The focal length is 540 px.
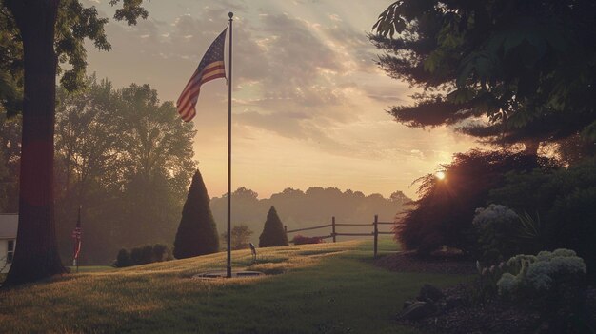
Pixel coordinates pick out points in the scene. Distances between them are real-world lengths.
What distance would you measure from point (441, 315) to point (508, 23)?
5280 mm

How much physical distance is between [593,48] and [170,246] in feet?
105

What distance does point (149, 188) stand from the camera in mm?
55719

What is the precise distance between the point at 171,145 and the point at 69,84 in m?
35.0

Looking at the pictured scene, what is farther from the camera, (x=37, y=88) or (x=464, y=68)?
(x=37, y=88)

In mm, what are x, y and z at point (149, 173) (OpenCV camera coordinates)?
(-15758, 705, 57188)

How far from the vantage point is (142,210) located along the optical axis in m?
56.2

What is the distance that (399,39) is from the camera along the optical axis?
31.2 m

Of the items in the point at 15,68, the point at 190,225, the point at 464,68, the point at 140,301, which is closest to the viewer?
the point at 464,68

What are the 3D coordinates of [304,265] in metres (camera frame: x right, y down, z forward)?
(0.21, 3.33, 18.20)

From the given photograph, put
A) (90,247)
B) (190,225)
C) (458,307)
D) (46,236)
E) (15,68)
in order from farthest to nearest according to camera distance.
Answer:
1. (90,247)
2. (190,225)
3. (15,68)
4. (46,236)
5. (458,307)

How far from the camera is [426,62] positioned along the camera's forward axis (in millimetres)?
9492

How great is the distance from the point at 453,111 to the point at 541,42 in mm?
26741

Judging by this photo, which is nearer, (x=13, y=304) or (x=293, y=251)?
(x=13, y=304)

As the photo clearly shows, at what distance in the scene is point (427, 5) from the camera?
7.71m

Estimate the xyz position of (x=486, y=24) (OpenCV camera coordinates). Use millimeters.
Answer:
(2666, -2025, 7668)

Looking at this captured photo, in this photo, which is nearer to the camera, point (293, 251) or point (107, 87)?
point (293, 251)

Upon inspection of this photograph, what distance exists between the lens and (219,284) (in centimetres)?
1377

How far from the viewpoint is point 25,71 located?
17797mm

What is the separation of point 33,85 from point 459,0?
48.4ft

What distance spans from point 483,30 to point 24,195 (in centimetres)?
1495

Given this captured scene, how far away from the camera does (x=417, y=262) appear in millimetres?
17719

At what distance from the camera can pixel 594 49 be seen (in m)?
7.07
